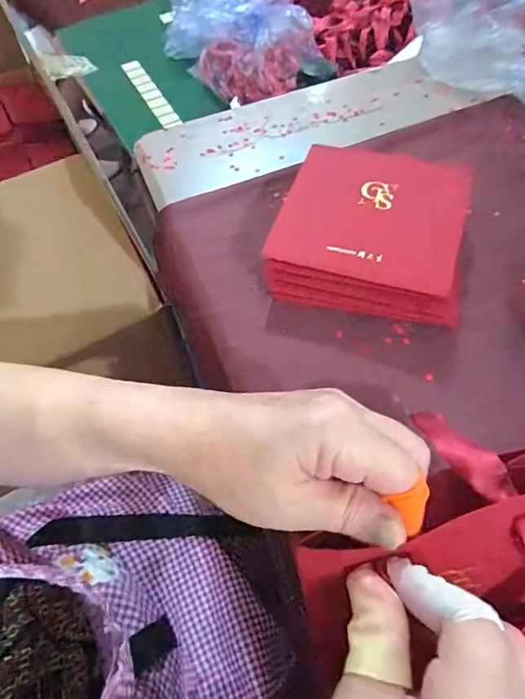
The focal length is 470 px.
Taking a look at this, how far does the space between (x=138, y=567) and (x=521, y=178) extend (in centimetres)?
51.5

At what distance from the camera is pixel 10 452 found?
263 millimetres

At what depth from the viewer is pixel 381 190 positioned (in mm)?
384

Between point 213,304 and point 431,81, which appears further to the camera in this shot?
point 431,81

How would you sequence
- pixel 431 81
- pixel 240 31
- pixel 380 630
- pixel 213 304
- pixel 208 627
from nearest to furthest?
pixel 380 630
pixel 213 304
pixel 208 627
pixel 431 81
pixel 240 31

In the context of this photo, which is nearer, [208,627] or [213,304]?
[213,304]

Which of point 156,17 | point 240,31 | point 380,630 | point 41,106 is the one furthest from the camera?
point 156,17

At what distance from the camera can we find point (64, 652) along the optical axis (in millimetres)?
287

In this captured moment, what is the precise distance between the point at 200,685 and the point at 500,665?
340 mm

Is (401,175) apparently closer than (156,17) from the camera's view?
Yes

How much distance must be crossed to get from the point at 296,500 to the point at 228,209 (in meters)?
0.32

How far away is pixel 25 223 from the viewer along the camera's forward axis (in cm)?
50.3

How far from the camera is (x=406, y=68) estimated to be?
0.53m

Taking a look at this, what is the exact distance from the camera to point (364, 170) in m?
0.40

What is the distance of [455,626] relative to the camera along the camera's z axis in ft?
0.55

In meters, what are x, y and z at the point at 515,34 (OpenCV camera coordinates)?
(0.258, -0.321, 0.478)

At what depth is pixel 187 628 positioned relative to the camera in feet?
1.43

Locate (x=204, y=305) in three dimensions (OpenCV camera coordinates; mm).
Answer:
(-49, -37, 395)

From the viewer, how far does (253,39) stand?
0.88 metres

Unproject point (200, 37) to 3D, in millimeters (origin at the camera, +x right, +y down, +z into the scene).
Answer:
(-132, -659, 991)

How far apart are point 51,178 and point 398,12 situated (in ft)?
2.57

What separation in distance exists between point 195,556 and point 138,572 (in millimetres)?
58

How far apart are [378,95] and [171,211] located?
272mm
